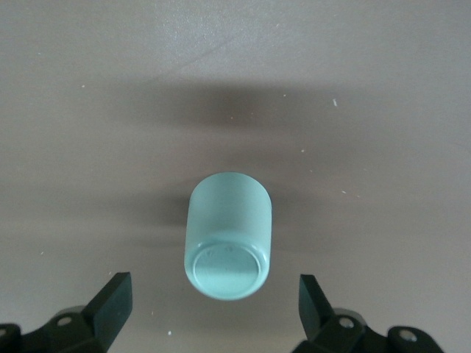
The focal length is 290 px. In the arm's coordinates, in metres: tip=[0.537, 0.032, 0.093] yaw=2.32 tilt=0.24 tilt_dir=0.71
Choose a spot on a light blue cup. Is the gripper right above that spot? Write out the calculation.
Light blue cup: pixel (228, 243)
Where the gripper would land: (220, 262)
Offset right in the picture ~ 0.005 m
Offset up in the picture ~ 0.014 m
Picture right, in the arm's axes = (cos(yaw), sin(yaw)) = (cos(2.32), sin(2.32)) = (-0.681, 0.732)
Picture up, in the arm's axes = (-sin(yaw), cos(yaw)) = (-0.732, -0.681)
Move = offset right * picture right + offset up * picture up = 0.005 * (-0.681, 0.732) + 0.014 * (-0.732, -0.681) = (-0.014, -0.006) m
New position = tip + move = (0.537, 0.032) + (-0.014, -0.006) = (0.523, 0.026) m
Length of the move = sqrt((-0.014)**2 + (-0.006)**2) = 0.015 m
Lined up (within 0.02 m)? 0.015 < 0.02, so yes
